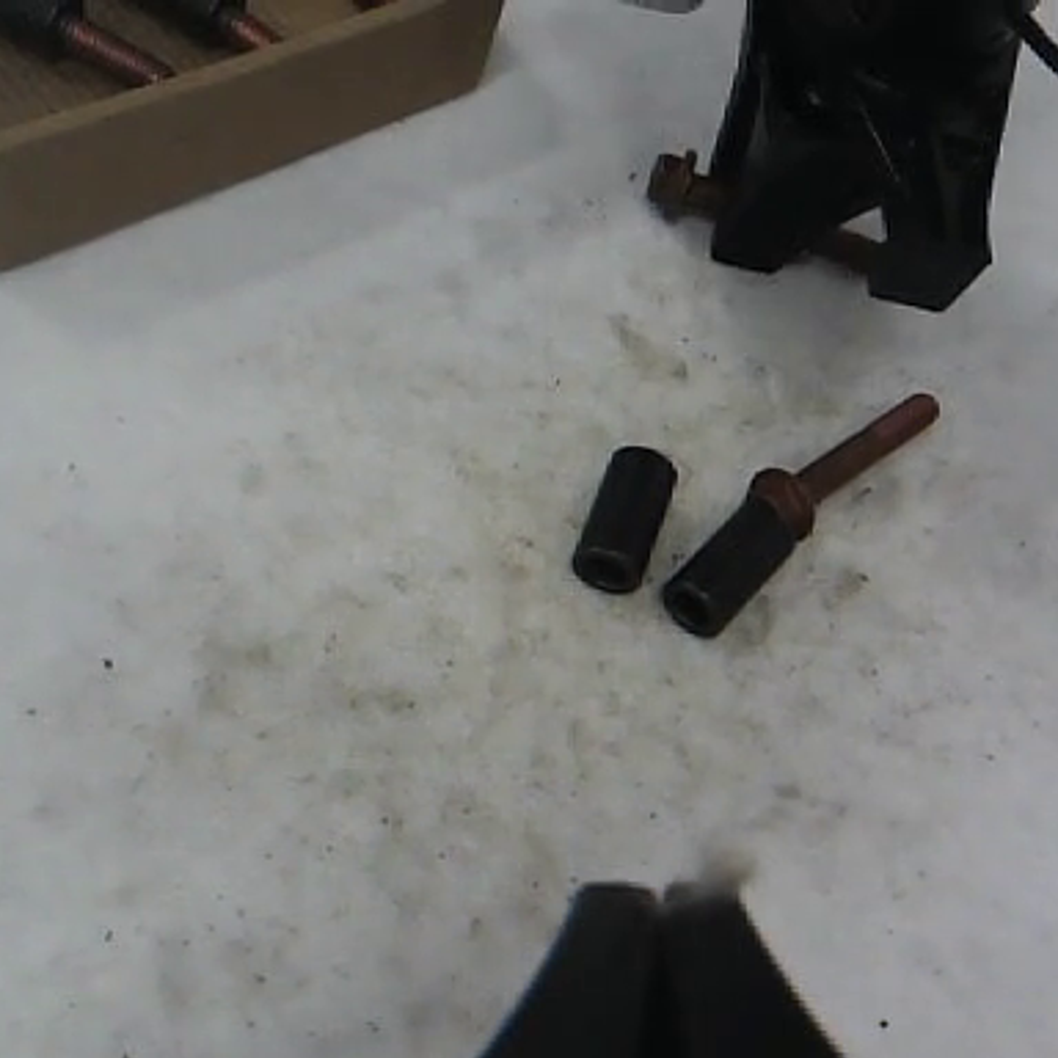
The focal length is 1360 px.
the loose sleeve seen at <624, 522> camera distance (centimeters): 32.4
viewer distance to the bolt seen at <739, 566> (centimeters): 32.8
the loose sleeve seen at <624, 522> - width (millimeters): 18
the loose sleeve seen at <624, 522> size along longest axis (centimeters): 3.7
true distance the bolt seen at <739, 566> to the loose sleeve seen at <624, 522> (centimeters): 3.0
